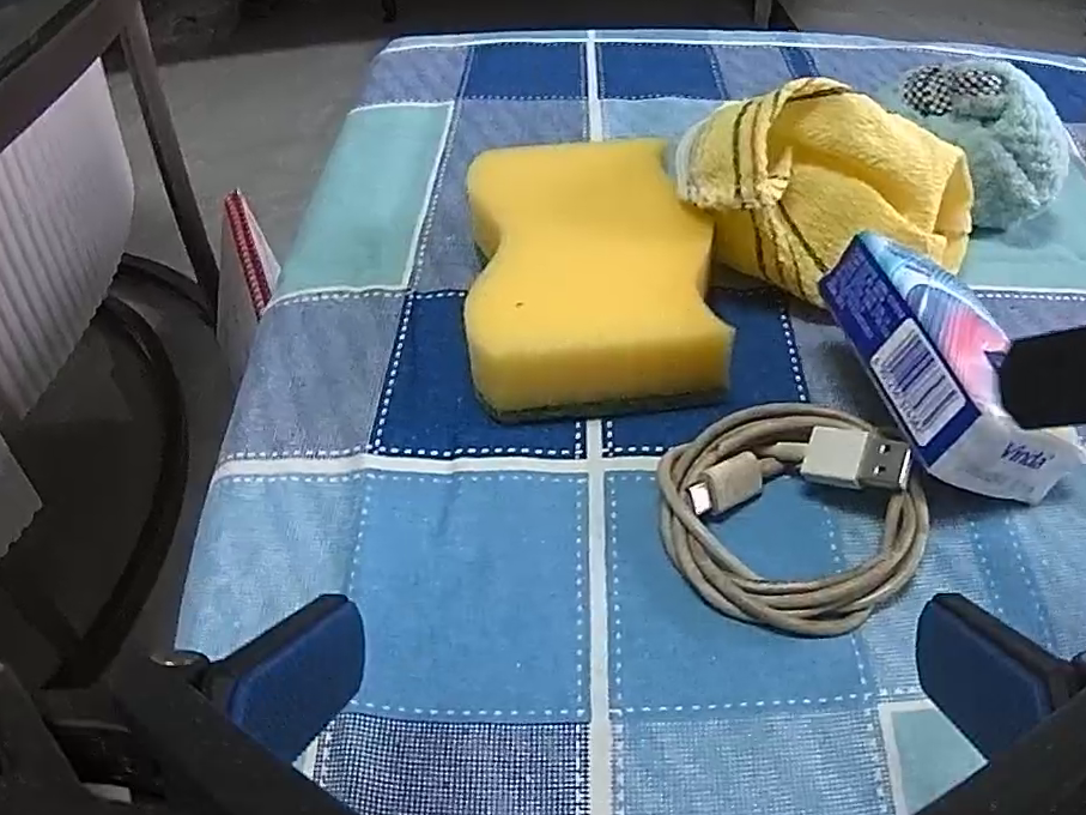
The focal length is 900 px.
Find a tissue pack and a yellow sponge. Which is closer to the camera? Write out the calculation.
Tissue pack: at (934, 360), depth ~ 20.2 cm
Yellow sponge: at (588, 279), depth ~ 23.8 cm
Compare the depths: 20.2 < 23.8
Closer: tissue pack
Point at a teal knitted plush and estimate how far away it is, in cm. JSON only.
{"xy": [992, 142], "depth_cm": 28.2}
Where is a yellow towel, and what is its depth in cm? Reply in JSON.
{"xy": [824, 181], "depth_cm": 25.7}
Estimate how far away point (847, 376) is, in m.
0.253
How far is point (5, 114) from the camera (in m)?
0.304
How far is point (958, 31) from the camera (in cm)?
139.7
